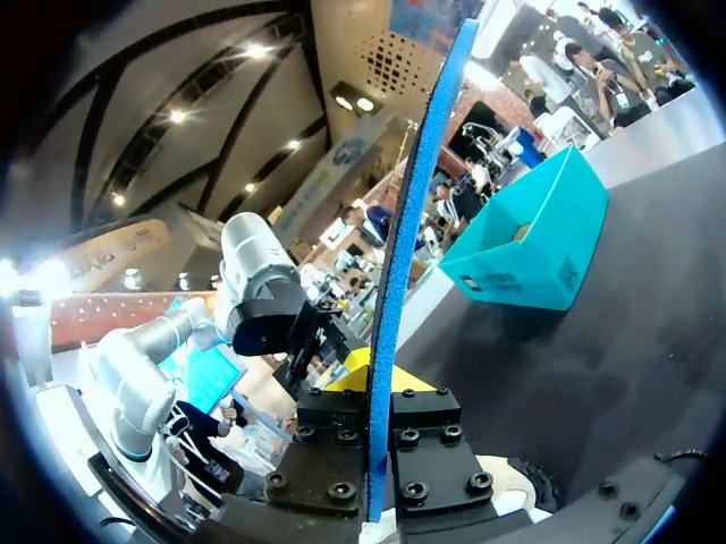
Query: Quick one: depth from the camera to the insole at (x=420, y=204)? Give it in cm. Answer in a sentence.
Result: The range from the camera to the insole at (x=420, y=204) is 6.0 cm.
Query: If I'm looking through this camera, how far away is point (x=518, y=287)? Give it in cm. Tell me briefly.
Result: The distance from the camera to point (x=518, y=287) is 36.1 cm.
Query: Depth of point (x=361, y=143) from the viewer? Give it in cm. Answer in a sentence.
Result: The estimated depth of point (x=361, y=143) from the camera is 598.1 cm.
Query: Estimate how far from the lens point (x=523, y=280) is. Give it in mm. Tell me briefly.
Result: The distance between the lens and point (x=523, y=280) is 334 mm.
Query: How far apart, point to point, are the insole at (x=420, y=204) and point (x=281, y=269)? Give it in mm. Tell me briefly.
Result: From the insole at (x=420, y=204) to point (x=281, y=269) it is 284 mm.
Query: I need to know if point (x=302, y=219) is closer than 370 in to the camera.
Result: yep
